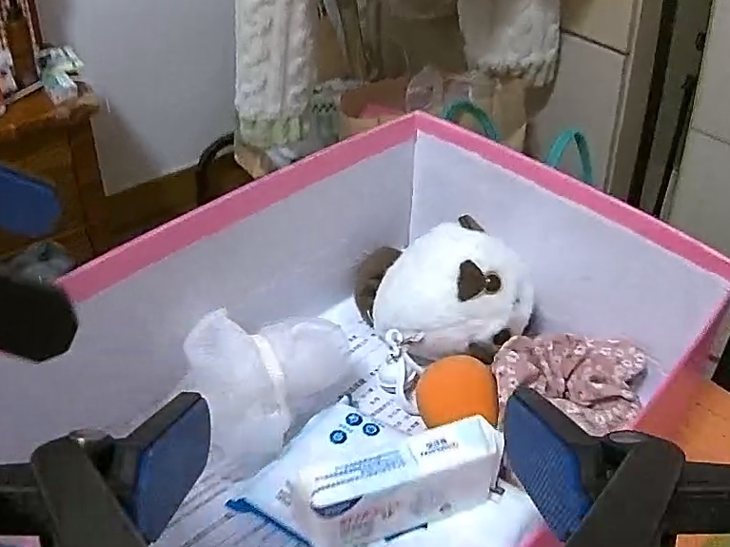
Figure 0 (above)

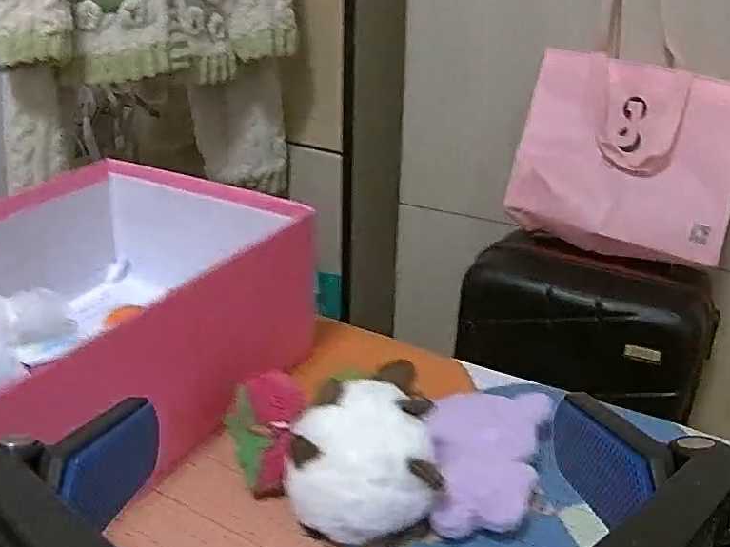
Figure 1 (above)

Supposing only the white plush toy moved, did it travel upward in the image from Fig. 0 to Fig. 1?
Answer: no
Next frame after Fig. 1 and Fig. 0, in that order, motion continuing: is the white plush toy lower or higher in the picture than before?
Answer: higher
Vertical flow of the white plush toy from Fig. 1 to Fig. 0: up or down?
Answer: up
